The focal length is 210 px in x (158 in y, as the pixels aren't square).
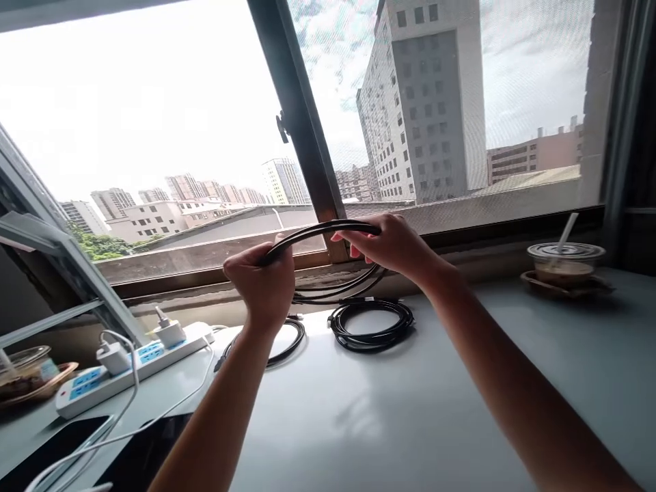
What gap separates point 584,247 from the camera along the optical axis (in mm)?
365

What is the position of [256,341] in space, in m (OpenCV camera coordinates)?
(-0.061, 0.109, 0.188)

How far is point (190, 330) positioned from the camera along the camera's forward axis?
0.510m

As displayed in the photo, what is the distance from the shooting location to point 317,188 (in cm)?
48.6

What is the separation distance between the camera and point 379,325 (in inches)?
17.00

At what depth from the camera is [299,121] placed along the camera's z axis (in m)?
0.450

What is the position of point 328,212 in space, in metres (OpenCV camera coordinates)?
(0.002, -0.104, 0.499)

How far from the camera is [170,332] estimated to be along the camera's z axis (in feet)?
1.467

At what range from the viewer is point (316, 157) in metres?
0.472

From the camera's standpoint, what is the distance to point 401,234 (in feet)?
0.661

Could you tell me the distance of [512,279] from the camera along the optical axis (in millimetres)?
446
